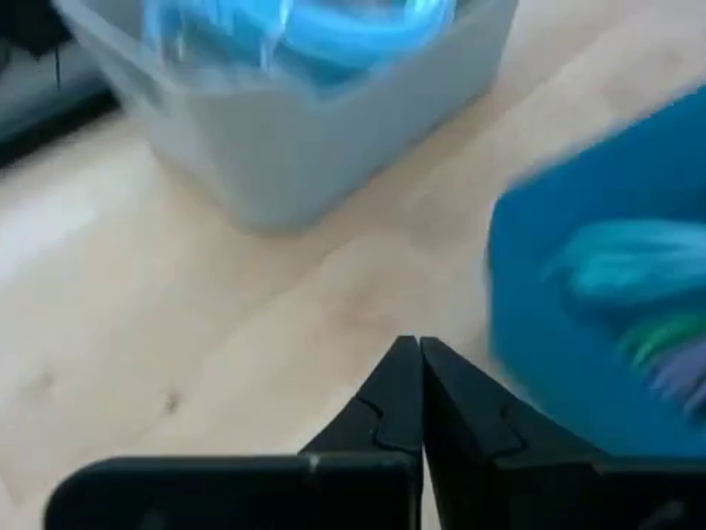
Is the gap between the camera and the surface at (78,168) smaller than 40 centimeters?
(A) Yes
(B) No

(A) Yes

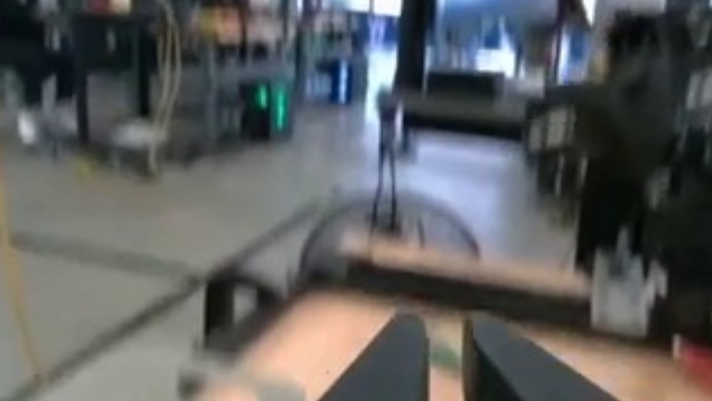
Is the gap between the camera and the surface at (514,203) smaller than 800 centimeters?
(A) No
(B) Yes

(B) Yes

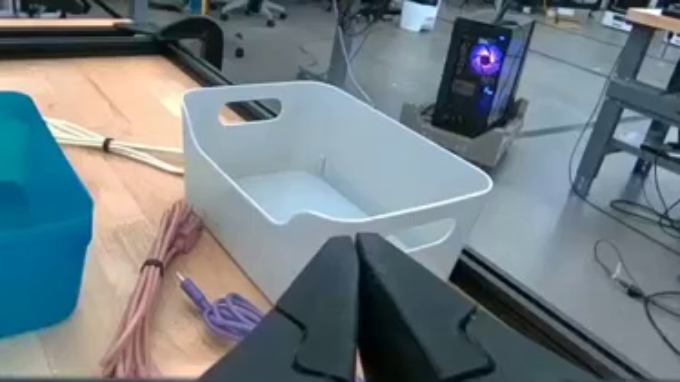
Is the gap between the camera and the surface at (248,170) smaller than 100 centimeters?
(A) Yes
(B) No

(A) Yes

